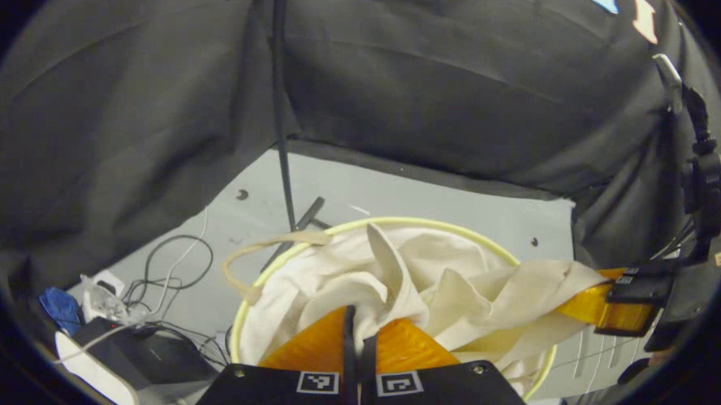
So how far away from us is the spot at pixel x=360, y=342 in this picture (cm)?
About 10.5 centimetres.
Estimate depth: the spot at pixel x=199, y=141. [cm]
About 72.0 centimetres.
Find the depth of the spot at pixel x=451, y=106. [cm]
About 82.3 centimetres.
